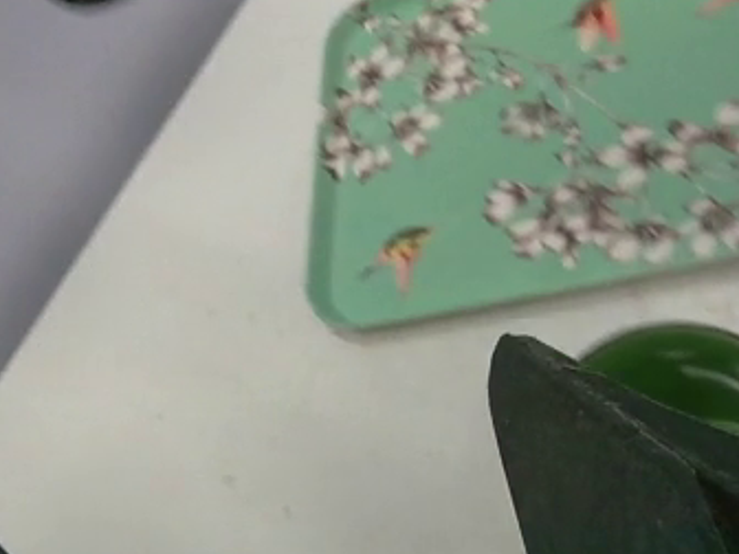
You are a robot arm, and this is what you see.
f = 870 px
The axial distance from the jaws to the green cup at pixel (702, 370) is 11 centimeters.
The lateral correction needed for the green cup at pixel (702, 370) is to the right.
